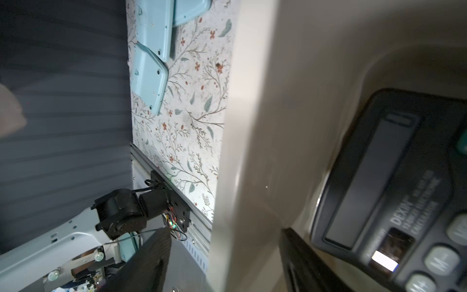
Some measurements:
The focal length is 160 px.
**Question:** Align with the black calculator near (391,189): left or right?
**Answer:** right

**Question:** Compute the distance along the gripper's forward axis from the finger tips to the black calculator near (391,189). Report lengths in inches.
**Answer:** about 0.7 inches

